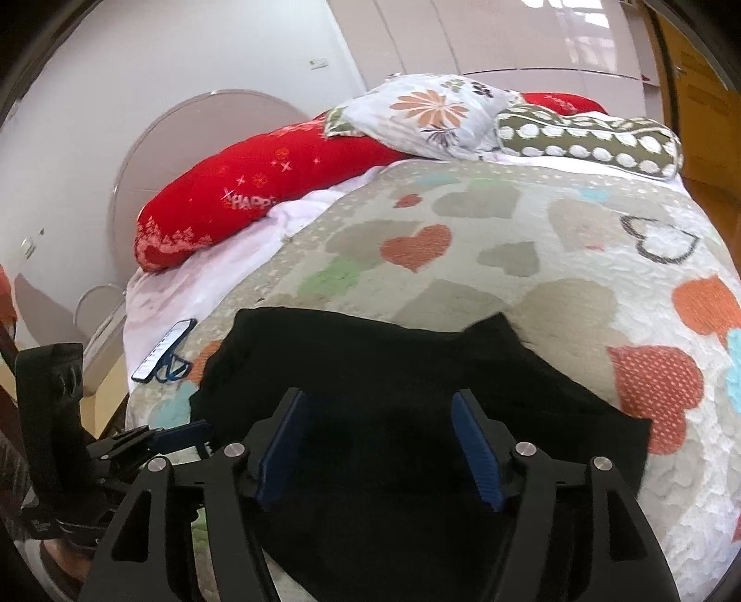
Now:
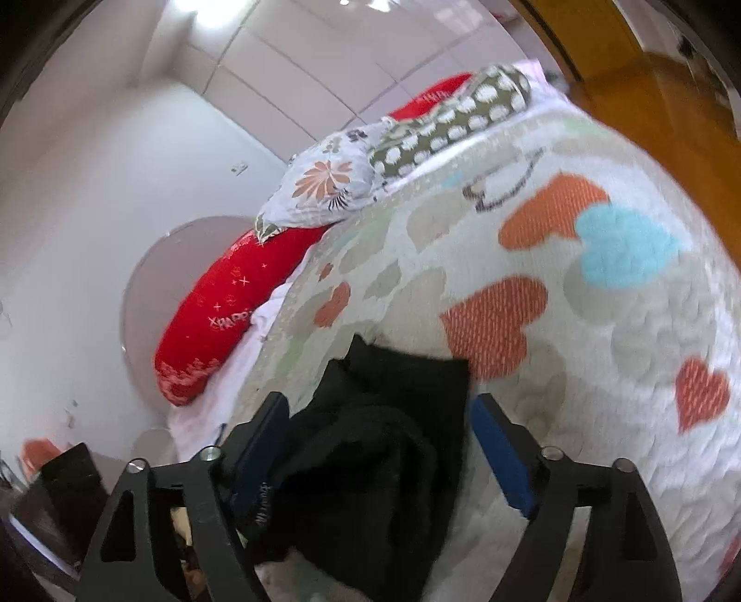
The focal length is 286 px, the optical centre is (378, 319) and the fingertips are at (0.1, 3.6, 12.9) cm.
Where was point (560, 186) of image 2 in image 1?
[718, 290]
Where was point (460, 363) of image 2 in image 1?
[641, 422]
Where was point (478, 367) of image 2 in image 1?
[651, 433]
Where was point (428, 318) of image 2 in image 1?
[590, 342]
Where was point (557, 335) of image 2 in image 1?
[703, 432]
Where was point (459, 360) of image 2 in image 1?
[637, 418]
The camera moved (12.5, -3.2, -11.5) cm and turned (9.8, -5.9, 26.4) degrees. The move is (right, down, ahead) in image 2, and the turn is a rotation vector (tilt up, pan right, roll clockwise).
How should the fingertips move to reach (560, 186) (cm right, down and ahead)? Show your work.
Same point in image 1: (718, 290)
Lens distortion: too large to triangulate
Depth by eye ~ 21.5 cm
Right of the camera ~ 17.8 cm
Down from the camera ~ -12.9 cm
From the fingertips = (right, down, depth) - fingertips = (17.8, -12.9, 21.5) - (0.1, 3.6, 12.9) = (17.7, -16.5, 8.6) cm
Between the fingers? no
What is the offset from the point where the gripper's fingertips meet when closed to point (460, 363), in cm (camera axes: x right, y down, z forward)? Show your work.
Same point in image 1: (641, 422)
Lens distortion: too large to triangulate
Depth by eye ~ 19.9 cm
Right of the camera ~ 6.0 cm
Down from the camera ~ 3.2 cm
From the fingertips = (right, down, depth) - fingertips = (6.0, 3.2, 19.9) - (0.1, 3.6, 12.9) = (5.9, -0.4, 7.0) cm
Between the fingers? no
